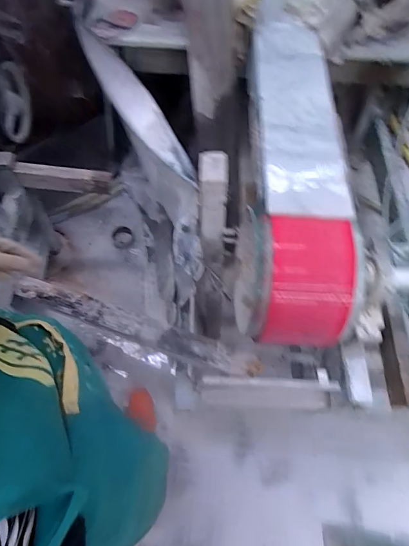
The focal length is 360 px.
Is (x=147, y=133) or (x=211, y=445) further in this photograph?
(x=211, y=445)

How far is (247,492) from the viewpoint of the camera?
3.598 ft

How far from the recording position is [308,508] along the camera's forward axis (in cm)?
105.4

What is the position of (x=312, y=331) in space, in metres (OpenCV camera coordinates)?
(0.194, 0.105, 0.679)

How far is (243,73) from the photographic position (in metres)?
0.91

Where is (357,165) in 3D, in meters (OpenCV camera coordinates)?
(0.707, -0.501, 1.735)

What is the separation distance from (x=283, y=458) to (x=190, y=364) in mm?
461

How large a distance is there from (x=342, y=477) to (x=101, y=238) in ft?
3.74

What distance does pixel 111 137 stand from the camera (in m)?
1.75

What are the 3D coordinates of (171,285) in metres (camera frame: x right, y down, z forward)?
(-0.121, 0.043, 1.307)

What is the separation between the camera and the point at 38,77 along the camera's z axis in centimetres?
153.8

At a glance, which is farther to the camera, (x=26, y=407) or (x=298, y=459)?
(x=298, y=459)

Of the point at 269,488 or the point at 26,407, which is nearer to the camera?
the point at 26,407

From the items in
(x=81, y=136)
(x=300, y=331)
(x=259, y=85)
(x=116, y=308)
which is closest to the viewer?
(x=300, y=331)

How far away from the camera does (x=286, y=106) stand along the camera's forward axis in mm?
746

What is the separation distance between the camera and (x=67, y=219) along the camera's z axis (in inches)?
57.18

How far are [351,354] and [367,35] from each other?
0.78 m

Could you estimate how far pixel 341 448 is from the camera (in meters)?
1.16

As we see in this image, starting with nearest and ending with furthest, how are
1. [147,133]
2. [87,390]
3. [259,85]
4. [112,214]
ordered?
[87,390] → [259,85] → [147,133] → [112,214]

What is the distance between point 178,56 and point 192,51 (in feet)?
0.37

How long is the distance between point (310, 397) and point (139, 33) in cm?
99.3

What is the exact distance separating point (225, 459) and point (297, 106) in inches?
39.92

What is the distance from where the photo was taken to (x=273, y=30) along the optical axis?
826 millimetres
